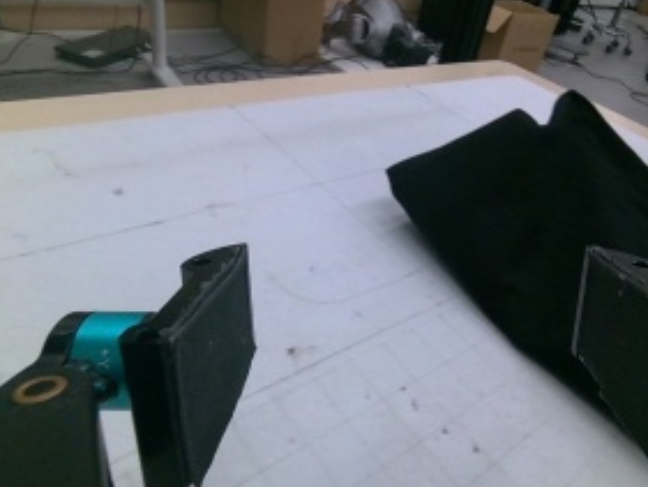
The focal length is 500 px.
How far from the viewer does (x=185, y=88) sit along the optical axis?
44.2 centimetres

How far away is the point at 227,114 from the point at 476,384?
291 mm

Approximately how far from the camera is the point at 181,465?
0.074 meters

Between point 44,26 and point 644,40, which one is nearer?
point 44,26

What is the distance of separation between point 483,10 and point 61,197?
1.330 metres

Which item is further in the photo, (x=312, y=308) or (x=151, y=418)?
(x=312, y=308)

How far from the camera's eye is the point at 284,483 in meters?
0.178

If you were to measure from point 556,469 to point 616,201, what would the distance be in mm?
185

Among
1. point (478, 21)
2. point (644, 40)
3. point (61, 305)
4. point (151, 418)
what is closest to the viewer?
point (151, 418)

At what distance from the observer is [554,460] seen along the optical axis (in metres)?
0.195

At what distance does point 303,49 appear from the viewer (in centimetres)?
233.3

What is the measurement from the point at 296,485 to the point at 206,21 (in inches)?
108.06

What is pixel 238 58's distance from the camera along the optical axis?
2.318 m

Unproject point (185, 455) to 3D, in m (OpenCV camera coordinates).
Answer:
(-0.020, 0.031, 0.074)

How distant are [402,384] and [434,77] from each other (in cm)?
46.3

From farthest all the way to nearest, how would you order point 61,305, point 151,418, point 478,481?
point 61,305 → point 478,481 → point 151,418

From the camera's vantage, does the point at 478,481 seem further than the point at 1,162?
No

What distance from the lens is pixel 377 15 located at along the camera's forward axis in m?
2.377

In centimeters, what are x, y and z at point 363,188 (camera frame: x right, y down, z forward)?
(2.8, -3.8, 34.7)

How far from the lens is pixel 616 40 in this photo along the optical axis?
3541 mm

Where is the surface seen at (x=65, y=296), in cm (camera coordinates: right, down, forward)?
(-11.7, 2.4, 23.6)

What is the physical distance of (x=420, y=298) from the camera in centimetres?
26.1

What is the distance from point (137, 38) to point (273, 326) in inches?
88.45
